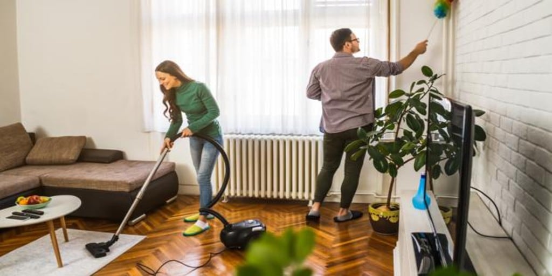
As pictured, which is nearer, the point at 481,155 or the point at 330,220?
the point at 481,155

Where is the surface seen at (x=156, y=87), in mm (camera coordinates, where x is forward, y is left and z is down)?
(4328, 1134, -481)

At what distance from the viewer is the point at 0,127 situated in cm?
437

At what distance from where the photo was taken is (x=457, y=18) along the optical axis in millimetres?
3428

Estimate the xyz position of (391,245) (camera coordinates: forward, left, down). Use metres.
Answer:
(3.14, -0.79, 0.74)

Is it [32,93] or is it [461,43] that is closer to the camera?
[461,43]

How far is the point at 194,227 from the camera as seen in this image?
135 inches

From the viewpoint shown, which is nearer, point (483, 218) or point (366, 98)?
point (483, 218)

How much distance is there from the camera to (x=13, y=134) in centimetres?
441

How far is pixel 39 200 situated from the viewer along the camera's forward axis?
296cm

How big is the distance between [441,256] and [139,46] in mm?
3524

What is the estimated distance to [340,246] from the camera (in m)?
3.12

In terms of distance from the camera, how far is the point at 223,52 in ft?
13.5

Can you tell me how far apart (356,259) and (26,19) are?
407 centimetres

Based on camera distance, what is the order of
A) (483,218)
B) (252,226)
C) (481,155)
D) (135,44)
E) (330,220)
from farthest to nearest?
(135,44), (330,220), (252,226), (481,155), (483,218)

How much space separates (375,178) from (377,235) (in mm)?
821

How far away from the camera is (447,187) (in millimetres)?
1716

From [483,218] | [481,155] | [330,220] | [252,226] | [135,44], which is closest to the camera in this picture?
[483,218]

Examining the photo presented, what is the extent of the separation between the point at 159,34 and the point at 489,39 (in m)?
2.93

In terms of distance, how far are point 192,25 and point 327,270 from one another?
254 cm

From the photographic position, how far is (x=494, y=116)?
2.20m

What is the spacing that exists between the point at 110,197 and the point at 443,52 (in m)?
2.92

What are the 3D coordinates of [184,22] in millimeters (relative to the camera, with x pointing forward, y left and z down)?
(4195, 842, -1054)
